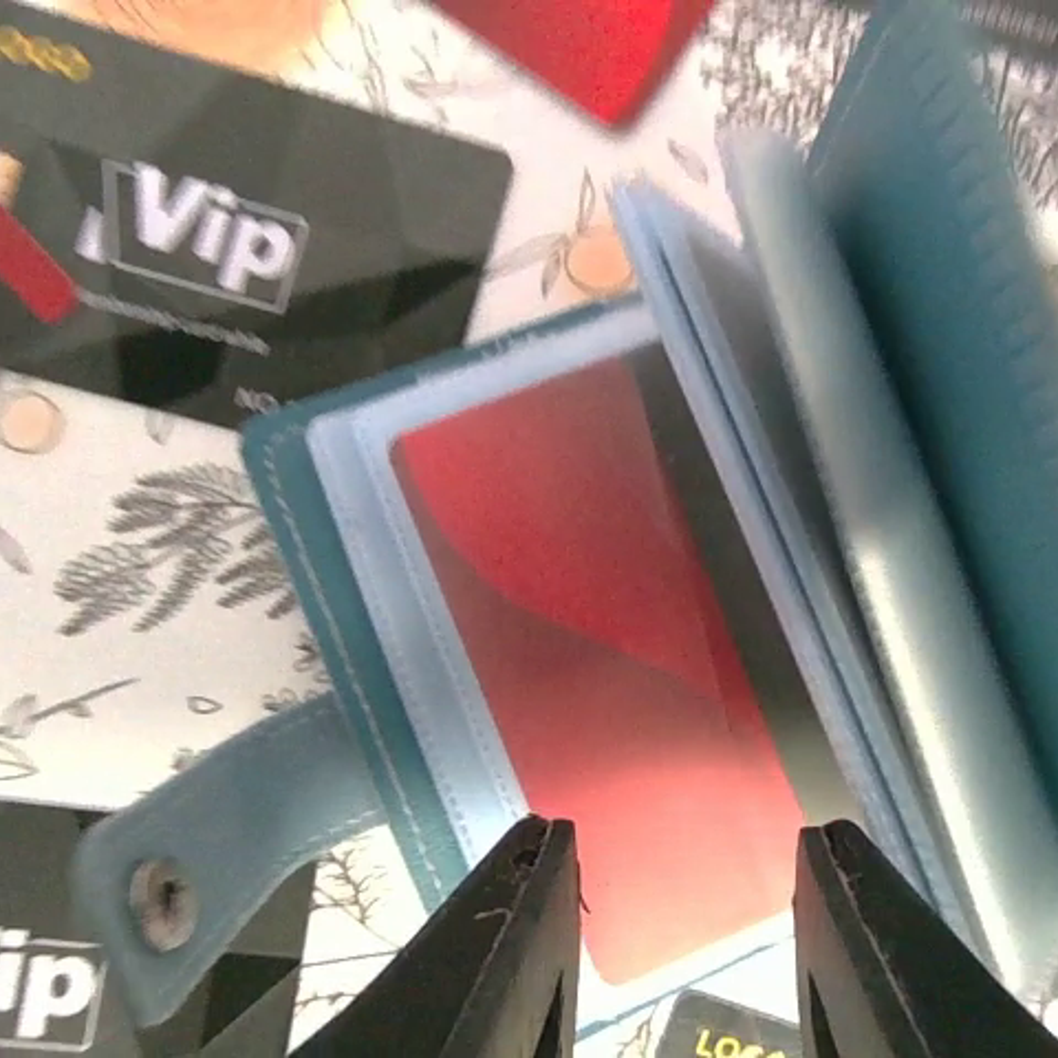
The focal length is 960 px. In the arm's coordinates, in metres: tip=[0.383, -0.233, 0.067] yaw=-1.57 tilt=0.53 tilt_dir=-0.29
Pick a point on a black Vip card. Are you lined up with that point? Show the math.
Black Vip card: pixel (263, 221)
Going straight down, the gripper lands at: (643, 788)
Error right in the picture ≈ -0.056 m
Error up in the picture ≈ 0.085 m
Picture right, in the arm's axes = (cos(yaw), sin(yaw)) = (cos(-1.57), sin(-1.57)) = (0.001, -1.000)
Picture up, in the arm's axes = (-sin(yaw), cos(yaw)) = (1.000, 0.001)
Move = error right · picture right + error up · picture up = -0.056 · (0.001, -1.000) + 0.085 · (1.000, 0.001) = (0.085, 0.056) m
Target = tip + move = (0.383, -0.233) + (0.085, 0.056) = (0.468, -0.177) m
Length of the move = √(0.085² + 0.056²) = 0.102 m
Lined up (within 0.02 m)? 0.102 ≥ 0.02, so no
